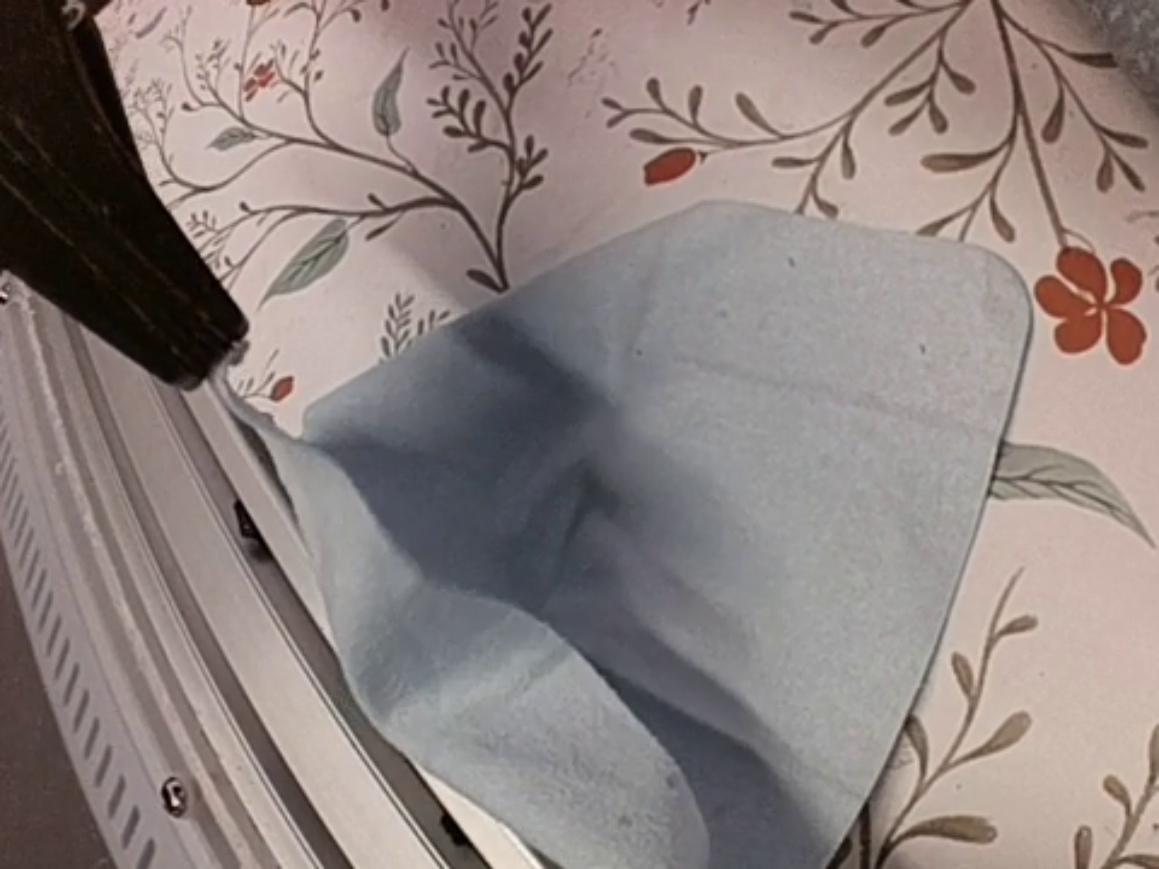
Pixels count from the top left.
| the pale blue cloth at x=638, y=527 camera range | 130 mm |
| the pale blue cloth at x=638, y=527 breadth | 95 mm |
